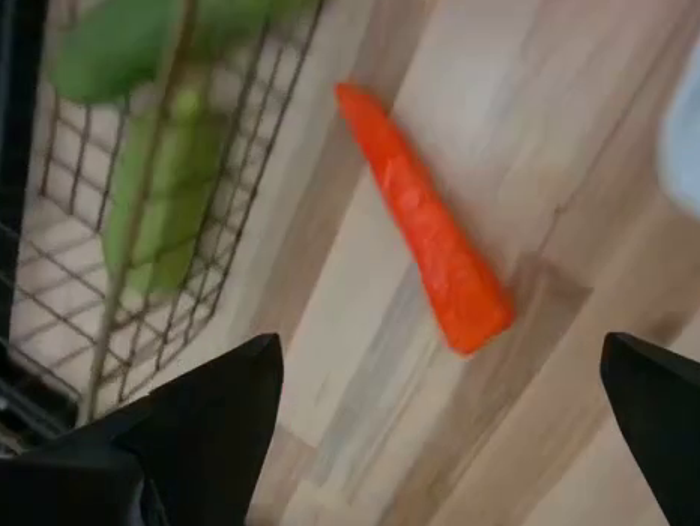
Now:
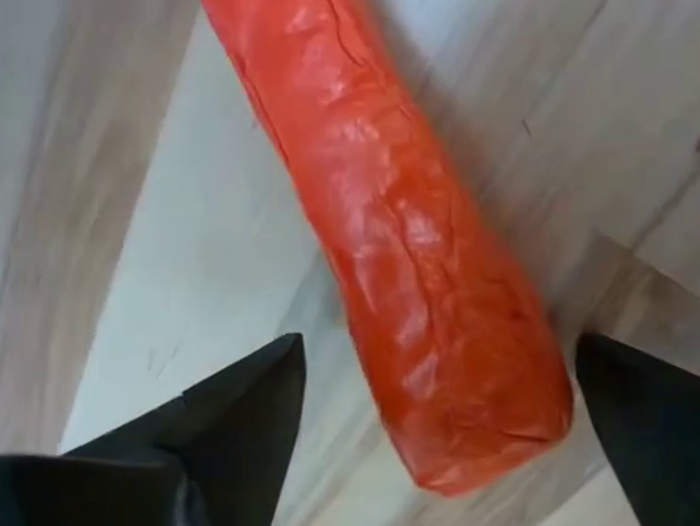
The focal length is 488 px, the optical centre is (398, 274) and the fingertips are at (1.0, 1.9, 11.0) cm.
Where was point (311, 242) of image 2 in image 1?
[405, 265]
